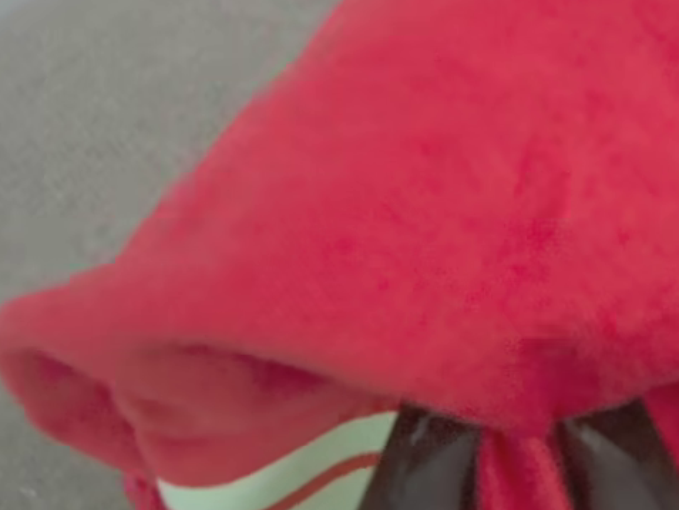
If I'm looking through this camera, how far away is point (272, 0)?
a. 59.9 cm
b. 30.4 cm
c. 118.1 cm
b

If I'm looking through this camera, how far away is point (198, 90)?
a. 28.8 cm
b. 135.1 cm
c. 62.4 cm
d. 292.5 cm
a

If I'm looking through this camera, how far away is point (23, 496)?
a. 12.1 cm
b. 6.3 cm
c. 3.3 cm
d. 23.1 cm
d

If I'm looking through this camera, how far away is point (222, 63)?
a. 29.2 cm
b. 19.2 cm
a

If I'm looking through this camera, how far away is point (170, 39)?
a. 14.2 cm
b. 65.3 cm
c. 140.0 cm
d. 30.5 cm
d

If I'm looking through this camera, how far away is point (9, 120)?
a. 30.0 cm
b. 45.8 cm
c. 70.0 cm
a

